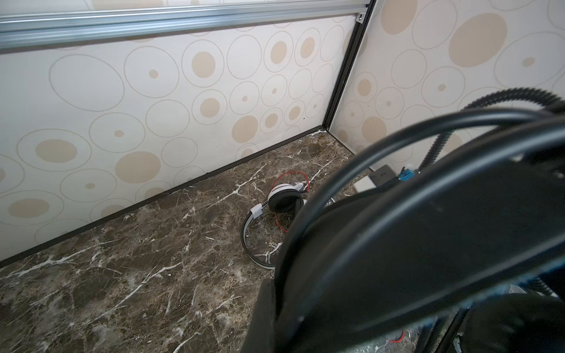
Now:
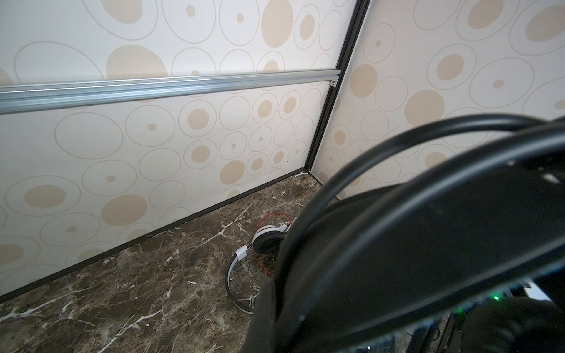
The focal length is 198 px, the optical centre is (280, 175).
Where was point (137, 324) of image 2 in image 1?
[159, 274]
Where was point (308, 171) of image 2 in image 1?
[326, 129]
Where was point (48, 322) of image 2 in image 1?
[81, 269]
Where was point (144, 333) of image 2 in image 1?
[166, 281]
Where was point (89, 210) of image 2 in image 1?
[103, 167]
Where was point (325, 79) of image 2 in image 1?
[351, 12]
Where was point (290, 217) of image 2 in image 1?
[306, 177]
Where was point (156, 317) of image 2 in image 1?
[176, 268]
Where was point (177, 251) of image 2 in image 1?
[193, 209]
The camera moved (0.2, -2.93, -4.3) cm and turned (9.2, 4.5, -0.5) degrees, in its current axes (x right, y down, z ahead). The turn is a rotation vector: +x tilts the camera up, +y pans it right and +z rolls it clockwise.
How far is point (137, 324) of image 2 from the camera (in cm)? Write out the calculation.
In image 1: (159, 274)
Lens distortion: small, but non-square pixels can throw off triangulation
Depth by eye ≈ 46.3 cm
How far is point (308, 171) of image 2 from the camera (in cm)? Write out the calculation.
In image 1: (326, 129)
Lens distortion: small
Corrected for the turn = (326, 129) rotated by (-9.2, -4.5, 0.5) degrees = (309, 162)
Parallax in y = 162 - 171 = -9 px, too small to triangulate
Depth by eye ≈ 99.2 cm
